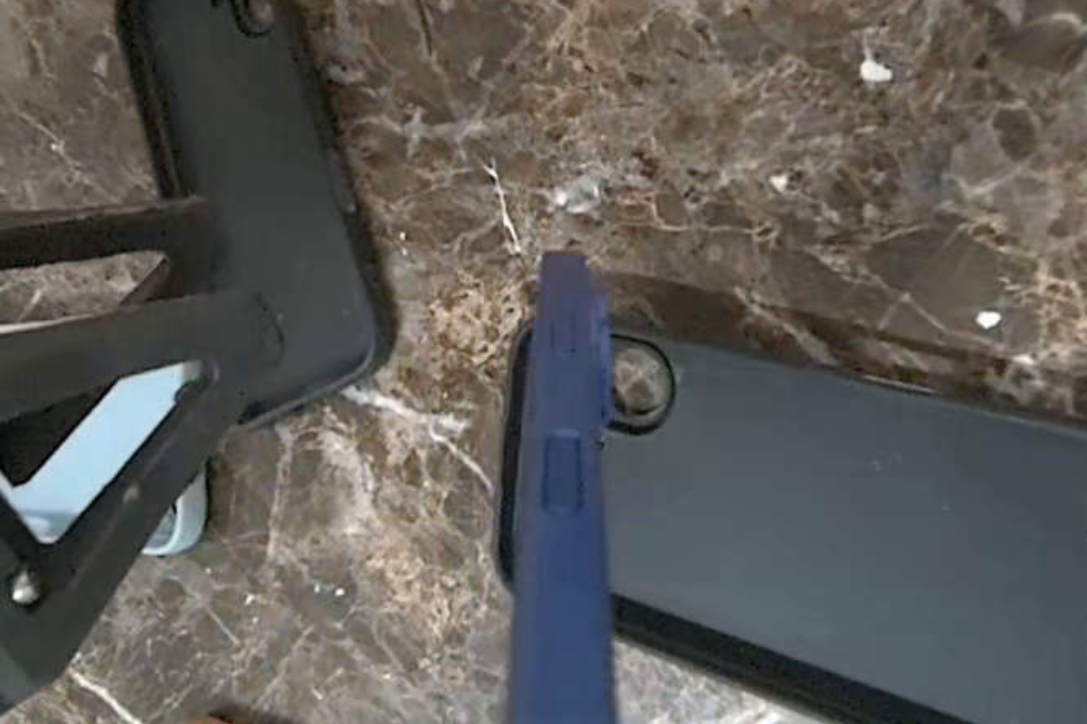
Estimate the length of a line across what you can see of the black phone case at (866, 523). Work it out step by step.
True span ≈ 7.4 cm
Edge pixels: (824, 718), (896, 386)
Span in pixels = √((896 − 824)² + (718 − 386)²) = 340 px
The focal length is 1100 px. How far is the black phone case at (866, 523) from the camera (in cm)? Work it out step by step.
Depth = focal length × true span / span in pixels = 1100 × 7.4 / 340 = 23.9 cm
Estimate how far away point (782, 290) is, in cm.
25.6
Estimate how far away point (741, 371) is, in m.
0.261
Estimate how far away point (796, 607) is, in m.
0.255
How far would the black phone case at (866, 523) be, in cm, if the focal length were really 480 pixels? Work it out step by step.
Depth = focal length × true span / span in pixels = 480 × 7.4 / 340 = 10.4 cm
